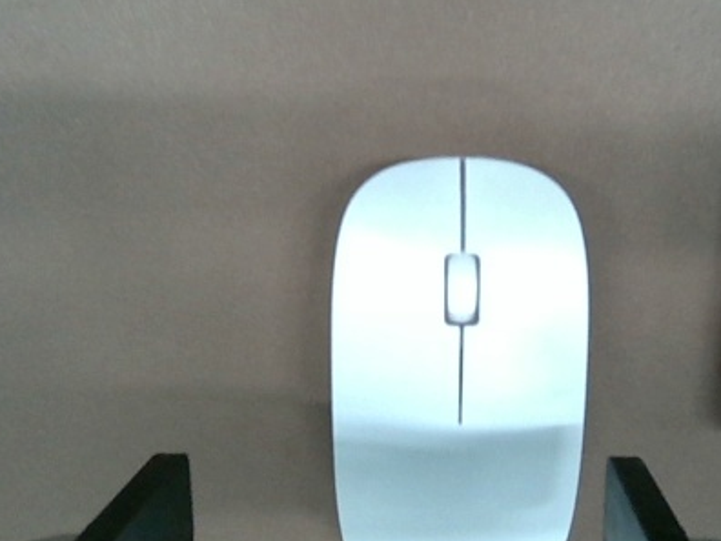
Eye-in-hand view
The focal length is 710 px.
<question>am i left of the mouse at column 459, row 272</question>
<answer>yes</answer>
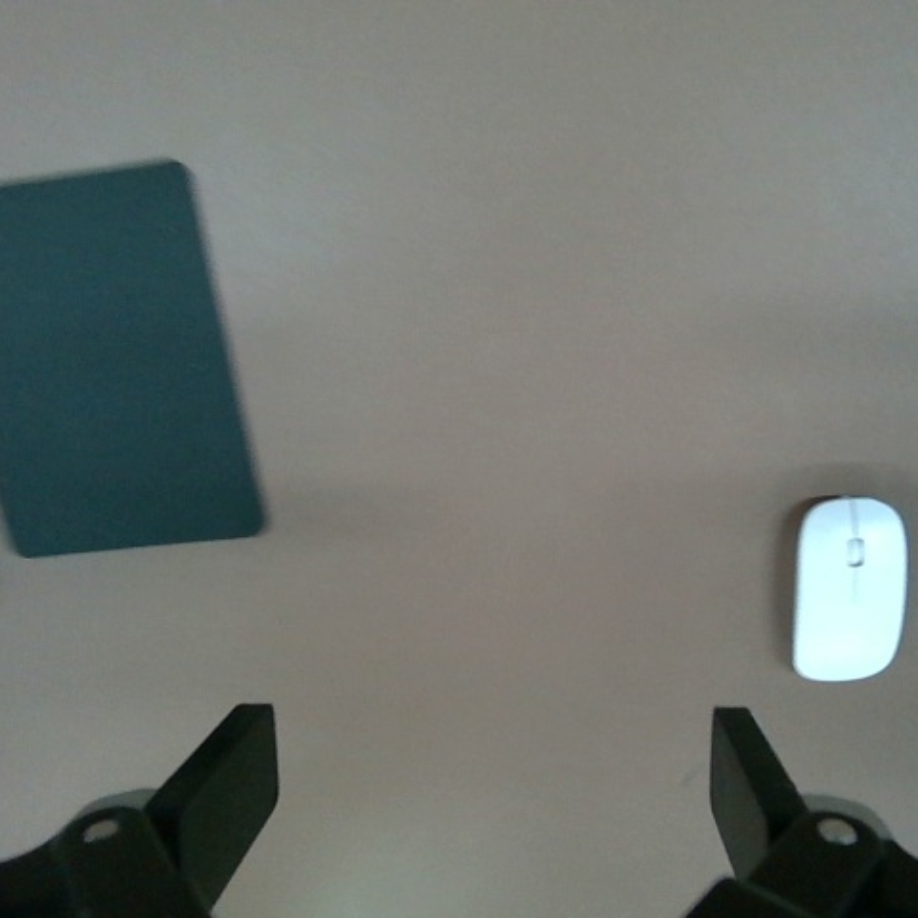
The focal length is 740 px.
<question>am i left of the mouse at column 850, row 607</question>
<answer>yes</answer>
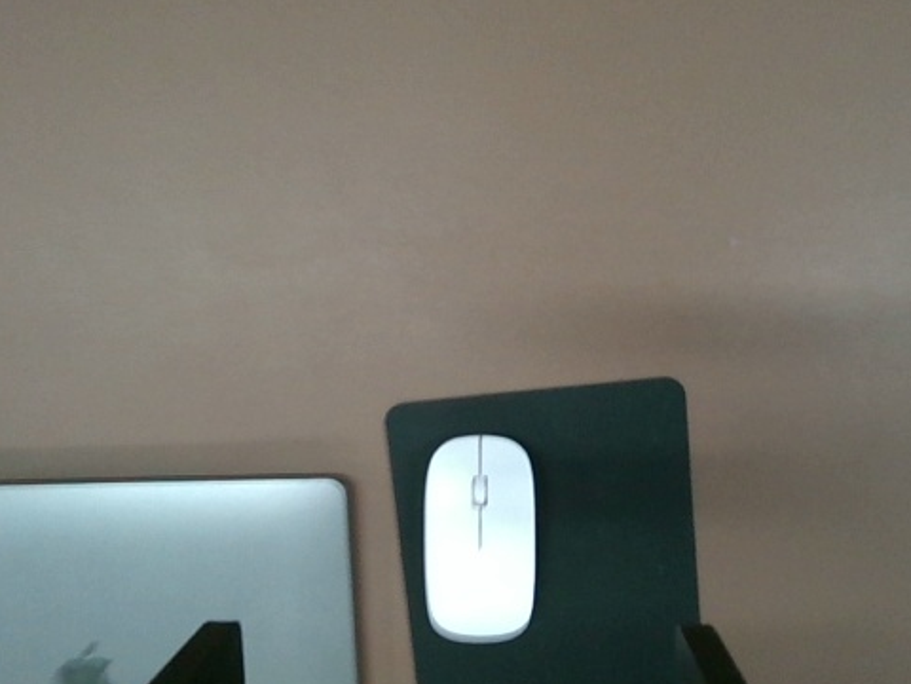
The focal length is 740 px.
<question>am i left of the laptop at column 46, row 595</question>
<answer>no</answer>
